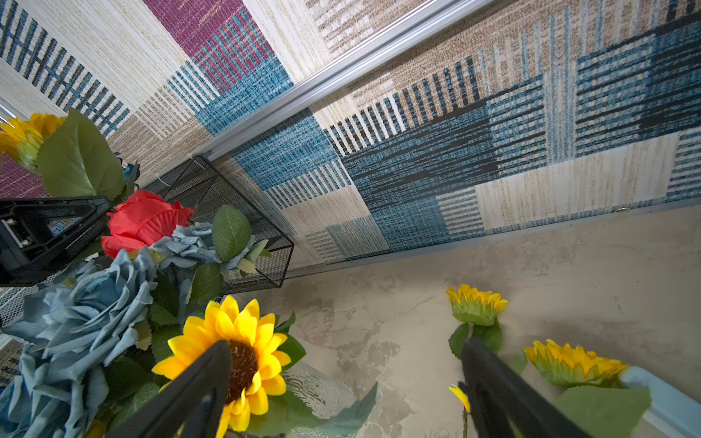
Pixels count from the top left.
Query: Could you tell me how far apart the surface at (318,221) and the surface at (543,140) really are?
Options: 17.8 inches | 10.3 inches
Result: 17.8 inches
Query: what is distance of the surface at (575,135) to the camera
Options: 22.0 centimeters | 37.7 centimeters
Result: 37.7 centimeters
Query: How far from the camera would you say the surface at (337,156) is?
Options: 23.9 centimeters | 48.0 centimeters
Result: 48.0 centimeters
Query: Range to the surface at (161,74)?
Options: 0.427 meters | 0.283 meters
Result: 0.427 meters
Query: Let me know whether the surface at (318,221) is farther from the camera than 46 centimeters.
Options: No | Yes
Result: Yes
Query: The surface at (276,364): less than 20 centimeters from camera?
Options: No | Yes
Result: Yes
